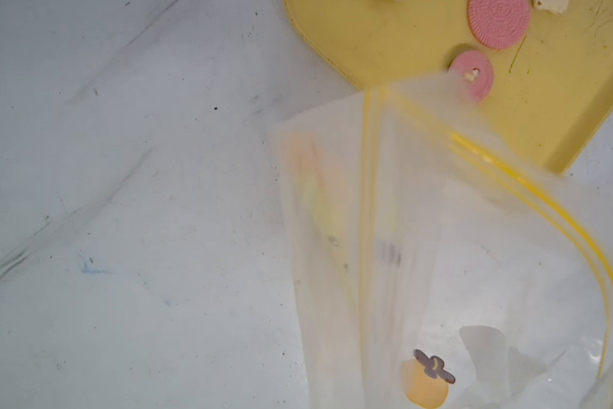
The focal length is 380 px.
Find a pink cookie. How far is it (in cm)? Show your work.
Pixel: (499, 11)
Endpoints: (468, 10), (529, 10)
Size in pixels = 529 - 468 = 61 px
Actual size: about 4.1 cm
Depth = focal length * actual size / size in pixels = 380 * 4.1 / 61 = 25.5 cm
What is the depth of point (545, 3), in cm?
25.2
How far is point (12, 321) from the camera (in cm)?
24.6
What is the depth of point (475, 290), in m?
0.28
